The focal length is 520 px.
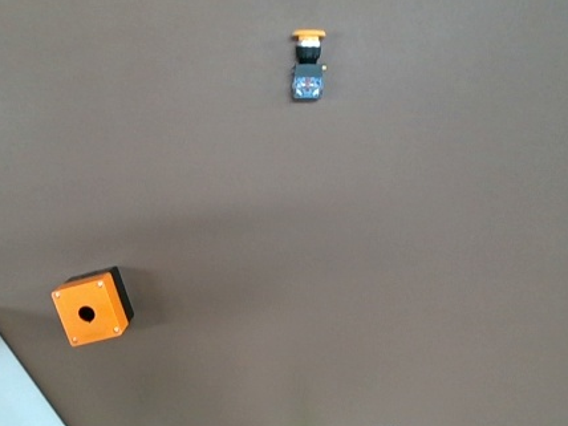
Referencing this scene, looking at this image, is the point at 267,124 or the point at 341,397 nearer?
the point at 267,124

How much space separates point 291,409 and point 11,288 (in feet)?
1.42

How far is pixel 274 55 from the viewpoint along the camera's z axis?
0.64 meters

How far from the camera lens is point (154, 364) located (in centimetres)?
71.2

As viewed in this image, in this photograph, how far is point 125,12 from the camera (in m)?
0.63

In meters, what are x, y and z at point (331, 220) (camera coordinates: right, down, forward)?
(0.061, 0.011, 0.677)

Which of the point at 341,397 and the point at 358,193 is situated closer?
the point at 358,193

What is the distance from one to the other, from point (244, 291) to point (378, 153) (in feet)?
0.83

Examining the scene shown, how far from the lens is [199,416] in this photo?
727mm

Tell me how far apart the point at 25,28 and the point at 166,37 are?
174mm

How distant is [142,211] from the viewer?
671 mm

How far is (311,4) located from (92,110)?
0.979 feet

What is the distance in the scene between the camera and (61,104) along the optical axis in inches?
25.36

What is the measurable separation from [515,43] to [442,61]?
3.42 inches

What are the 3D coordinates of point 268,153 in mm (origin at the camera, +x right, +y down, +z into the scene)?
(-20, -75, 660)

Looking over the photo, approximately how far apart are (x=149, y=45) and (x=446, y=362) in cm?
57.6

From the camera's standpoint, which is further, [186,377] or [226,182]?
[186,377]

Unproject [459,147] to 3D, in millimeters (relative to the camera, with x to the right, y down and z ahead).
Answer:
(219, -80, 661)

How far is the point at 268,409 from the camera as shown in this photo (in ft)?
2.38

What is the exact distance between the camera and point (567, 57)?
643mm

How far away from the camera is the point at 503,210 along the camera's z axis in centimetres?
67.7
